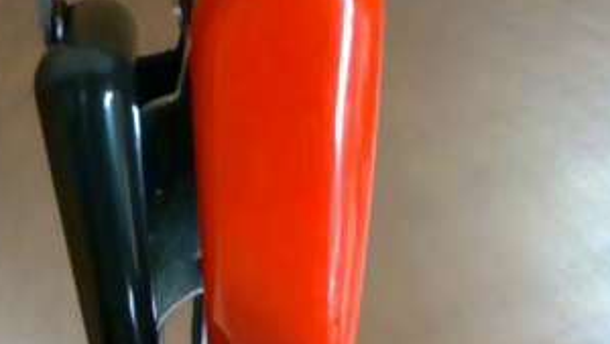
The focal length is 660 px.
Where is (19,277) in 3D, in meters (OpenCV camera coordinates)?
(-0.084, 0.031, 0.185)

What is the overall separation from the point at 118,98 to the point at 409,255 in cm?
16.1

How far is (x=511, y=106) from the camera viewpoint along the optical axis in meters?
0.194

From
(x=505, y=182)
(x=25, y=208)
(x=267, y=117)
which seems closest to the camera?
(x=267, y=117)

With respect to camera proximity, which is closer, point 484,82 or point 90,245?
point 90,245

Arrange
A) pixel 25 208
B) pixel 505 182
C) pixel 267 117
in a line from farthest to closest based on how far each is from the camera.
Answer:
pixel 505 182
pixel 25 208
pixel 267 117

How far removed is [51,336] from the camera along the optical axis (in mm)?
193

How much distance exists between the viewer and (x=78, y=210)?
59 mm

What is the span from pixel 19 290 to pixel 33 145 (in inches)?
1.80

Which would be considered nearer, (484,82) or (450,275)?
(484,82)

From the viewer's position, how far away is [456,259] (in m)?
0.209

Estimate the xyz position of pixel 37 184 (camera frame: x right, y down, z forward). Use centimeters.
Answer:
(-7.4, 0.3, 17.6)

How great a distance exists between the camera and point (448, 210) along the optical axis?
7.96 inches

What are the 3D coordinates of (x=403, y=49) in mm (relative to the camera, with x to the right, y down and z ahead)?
(26, -33, 182)

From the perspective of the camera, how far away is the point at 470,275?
21.2 cm

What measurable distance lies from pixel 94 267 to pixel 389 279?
0.154 meters

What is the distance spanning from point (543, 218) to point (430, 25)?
0.072 m

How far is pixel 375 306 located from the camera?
21.0cm

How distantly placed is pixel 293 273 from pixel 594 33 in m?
0.159

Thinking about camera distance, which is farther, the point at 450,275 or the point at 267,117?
the point at 450,275

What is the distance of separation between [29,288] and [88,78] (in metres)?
0.153

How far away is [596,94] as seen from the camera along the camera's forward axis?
0.647 feet

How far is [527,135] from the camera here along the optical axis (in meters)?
0.198
